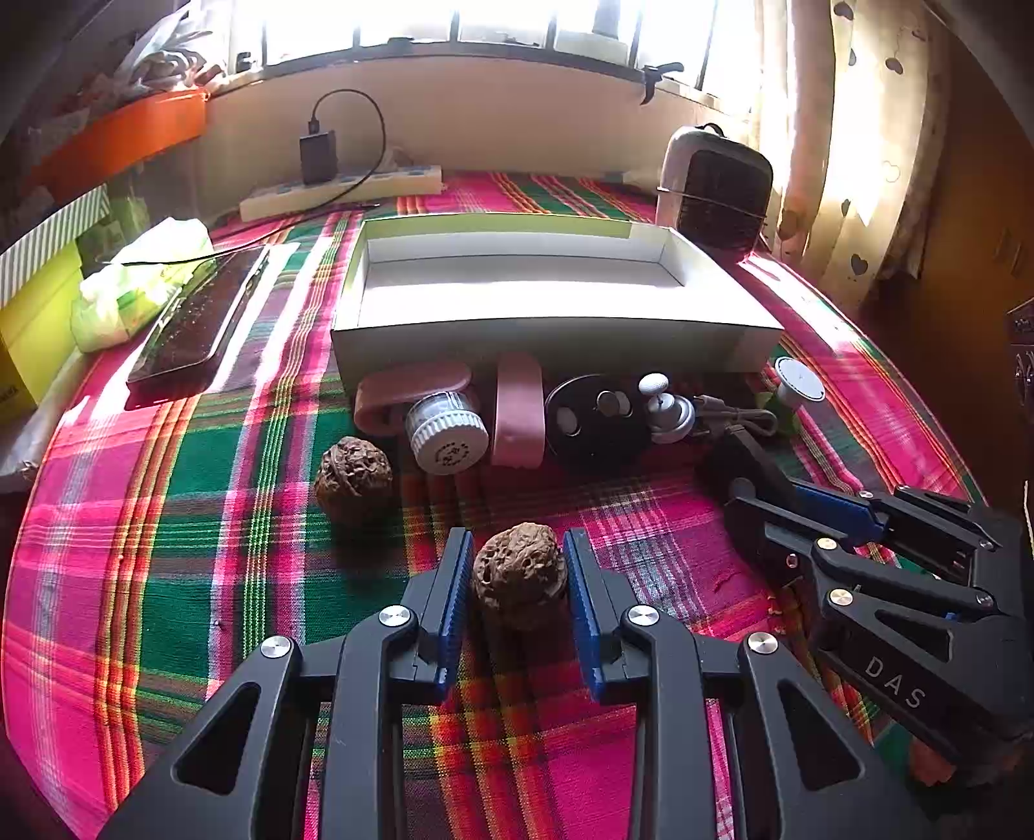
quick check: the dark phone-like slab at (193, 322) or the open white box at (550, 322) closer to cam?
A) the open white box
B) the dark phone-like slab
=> A
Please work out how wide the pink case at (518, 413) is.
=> 1.8 centimetres.
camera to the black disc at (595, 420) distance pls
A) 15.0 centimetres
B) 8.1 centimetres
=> A
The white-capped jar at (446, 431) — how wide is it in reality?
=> 2.6 centimetres.
